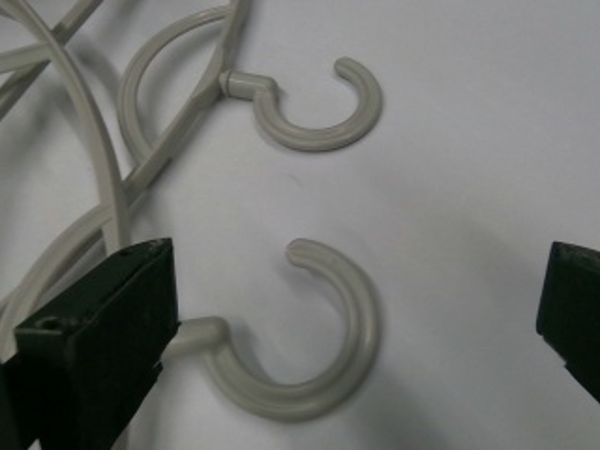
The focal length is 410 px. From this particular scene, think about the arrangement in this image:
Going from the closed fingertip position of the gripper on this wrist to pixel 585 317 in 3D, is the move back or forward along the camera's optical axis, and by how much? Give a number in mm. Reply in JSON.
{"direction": "back", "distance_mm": 36}

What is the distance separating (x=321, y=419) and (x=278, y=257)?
0.210ft

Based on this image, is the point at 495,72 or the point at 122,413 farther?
the point at 495,72

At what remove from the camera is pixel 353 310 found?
15.4 centimetres

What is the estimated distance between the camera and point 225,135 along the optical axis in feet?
0.685

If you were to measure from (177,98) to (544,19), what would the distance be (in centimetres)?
21.0

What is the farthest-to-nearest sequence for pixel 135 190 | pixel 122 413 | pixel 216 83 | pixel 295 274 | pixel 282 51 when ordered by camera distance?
pixel 282 51 → pixel 216 83 → pixel 135 190 → pixel 295 274 → pixel 122 413

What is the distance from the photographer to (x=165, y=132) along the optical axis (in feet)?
0.658

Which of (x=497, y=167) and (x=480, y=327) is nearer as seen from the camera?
(x=480, y=327)

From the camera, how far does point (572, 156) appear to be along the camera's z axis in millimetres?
177

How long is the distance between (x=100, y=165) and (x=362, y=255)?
123mm

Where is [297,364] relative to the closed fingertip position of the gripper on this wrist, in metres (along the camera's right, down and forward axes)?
(-0.014, 0.045, 0.037)

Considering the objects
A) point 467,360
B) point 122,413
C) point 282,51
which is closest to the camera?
point 122,413

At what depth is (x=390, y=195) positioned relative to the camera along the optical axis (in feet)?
0.587

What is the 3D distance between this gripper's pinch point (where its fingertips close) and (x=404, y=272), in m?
0.058

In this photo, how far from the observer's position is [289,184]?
0.619 feet

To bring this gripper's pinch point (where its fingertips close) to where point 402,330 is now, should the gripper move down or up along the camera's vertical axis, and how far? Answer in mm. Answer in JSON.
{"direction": "down", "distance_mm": 33}

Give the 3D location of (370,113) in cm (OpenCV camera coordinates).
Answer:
(3.5, -5.5, 19.9)

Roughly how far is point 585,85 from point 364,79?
4.32 inches

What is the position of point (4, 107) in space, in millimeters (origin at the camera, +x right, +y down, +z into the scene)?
(-148, -59, 208)

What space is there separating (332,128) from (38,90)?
18.1cm

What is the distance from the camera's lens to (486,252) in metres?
0.160

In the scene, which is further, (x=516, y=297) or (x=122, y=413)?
(x=516, y=297)

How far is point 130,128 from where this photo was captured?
20.3cm

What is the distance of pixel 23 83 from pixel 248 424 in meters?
0.204

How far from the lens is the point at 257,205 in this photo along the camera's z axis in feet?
0.609

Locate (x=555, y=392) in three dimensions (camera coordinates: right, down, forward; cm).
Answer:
(8.6, 5.7, 13.3)
